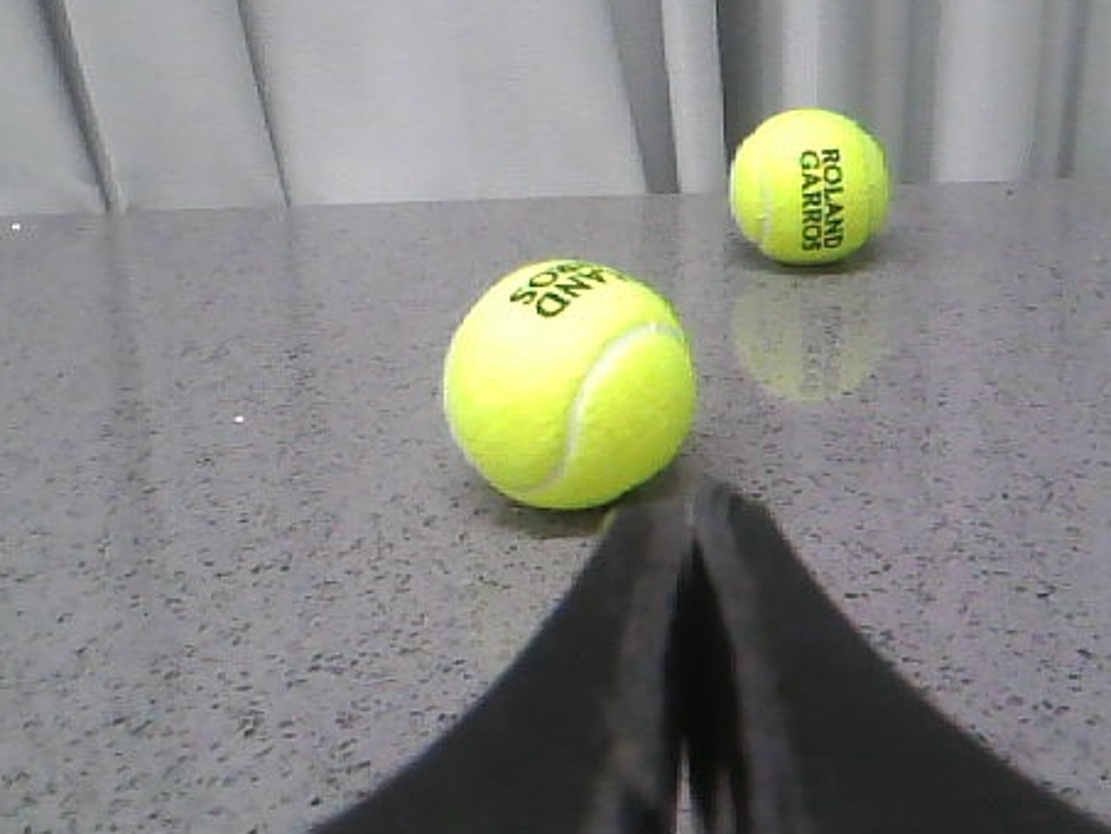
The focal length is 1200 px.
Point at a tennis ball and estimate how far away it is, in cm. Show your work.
Location: (567, 383)
Edges: (442, 385), (695, 385)
Size in the image = 695 - 442 = 253 px
True size ≈ 6.7 cm
Depth = focal length · true size / size in the image = 1200 · 6.7 / 253 = 31.8 cm
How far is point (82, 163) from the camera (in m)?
0.658
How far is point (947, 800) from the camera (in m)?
0.067
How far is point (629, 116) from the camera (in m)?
0.654
